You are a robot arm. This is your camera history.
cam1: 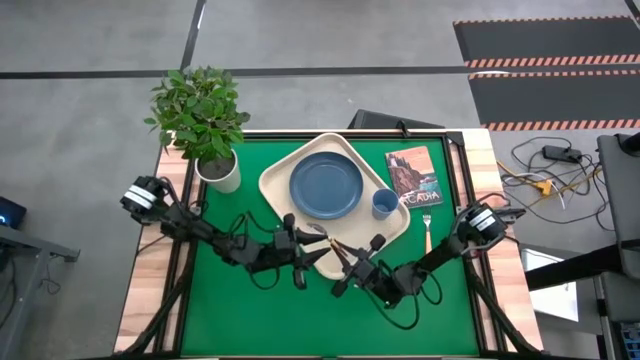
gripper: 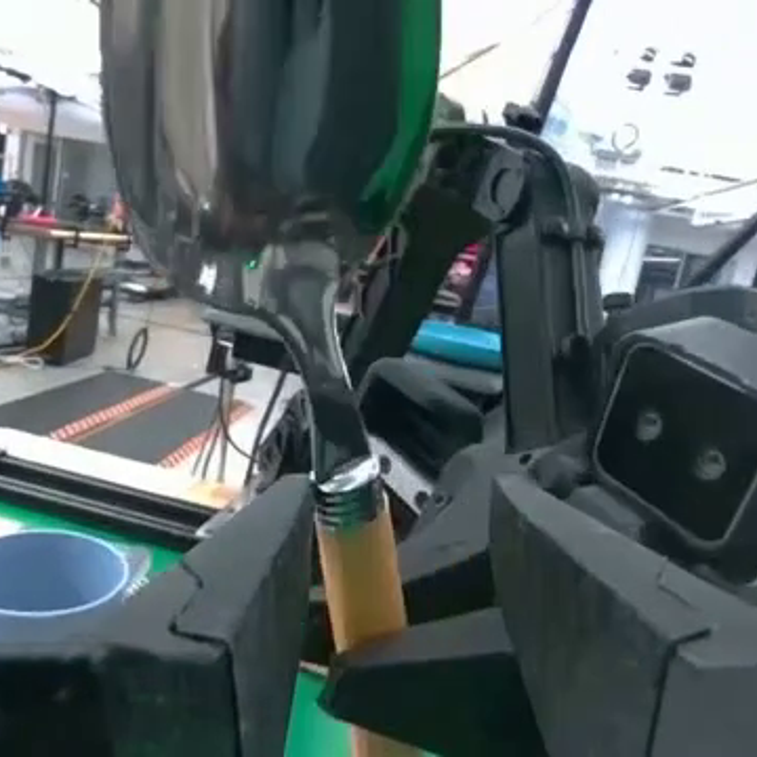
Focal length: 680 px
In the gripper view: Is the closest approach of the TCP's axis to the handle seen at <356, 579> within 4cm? Yes.
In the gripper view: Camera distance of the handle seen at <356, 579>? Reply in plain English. About 12.8cm from the camera.
